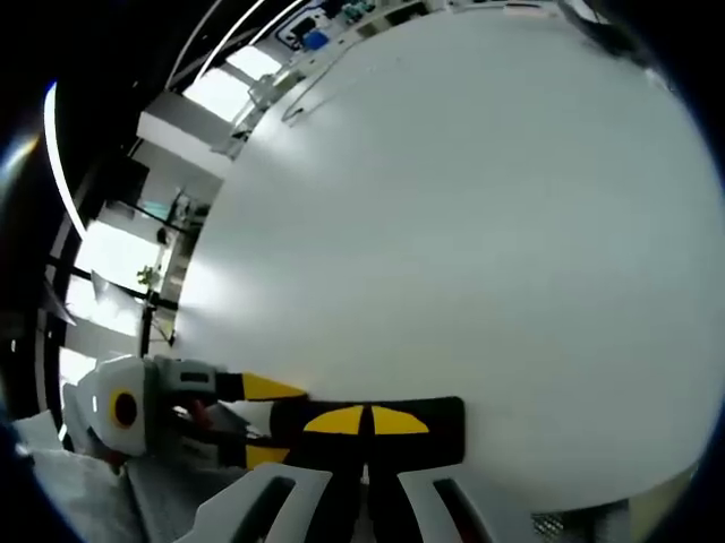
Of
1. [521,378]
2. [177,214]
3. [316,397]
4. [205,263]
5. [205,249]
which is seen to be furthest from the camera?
[177,214]

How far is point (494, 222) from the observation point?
12.2cm

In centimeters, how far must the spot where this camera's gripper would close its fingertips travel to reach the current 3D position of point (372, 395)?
1.4

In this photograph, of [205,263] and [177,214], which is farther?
[177,214]

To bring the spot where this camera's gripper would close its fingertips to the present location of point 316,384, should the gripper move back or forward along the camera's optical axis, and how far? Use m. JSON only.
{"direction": "forward", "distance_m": 0.038}

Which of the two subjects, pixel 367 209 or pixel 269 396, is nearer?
pixel 269 396

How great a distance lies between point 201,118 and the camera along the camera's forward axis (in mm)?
2652

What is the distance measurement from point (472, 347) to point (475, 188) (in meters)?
0.101

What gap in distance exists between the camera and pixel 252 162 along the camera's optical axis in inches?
20.69

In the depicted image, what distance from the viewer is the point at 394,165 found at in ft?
0.608

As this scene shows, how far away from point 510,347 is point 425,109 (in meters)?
0.233

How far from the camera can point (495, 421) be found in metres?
0.093

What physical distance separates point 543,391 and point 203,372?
0.203m

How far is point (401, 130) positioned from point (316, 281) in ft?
0.557

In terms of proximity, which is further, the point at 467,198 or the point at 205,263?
the point at 205,263

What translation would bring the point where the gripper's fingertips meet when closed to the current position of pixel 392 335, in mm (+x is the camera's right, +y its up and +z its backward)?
(6, 30, -15)

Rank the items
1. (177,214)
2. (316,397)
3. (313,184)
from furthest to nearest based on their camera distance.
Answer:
(177,214), (313,184), (316,397)

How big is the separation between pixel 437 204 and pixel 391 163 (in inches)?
2.85

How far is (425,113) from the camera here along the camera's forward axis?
0.184 m

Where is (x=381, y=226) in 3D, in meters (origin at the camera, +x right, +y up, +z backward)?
(0.013, 0.049, -0.173)

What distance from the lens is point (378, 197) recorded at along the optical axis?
0.605 feet

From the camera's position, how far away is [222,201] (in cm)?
58.6

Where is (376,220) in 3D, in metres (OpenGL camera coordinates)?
(0.009, 0.056, -0.178)

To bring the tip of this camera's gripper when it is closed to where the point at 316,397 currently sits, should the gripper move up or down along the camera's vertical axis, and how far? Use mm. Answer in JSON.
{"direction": "down", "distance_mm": 22}

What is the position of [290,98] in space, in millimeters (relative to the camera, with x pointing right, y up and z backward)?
(-270, 711, -631)

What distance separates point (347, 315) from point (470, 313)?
8.5 centimetres

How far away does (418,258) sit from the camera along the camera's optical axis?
0.147 meters
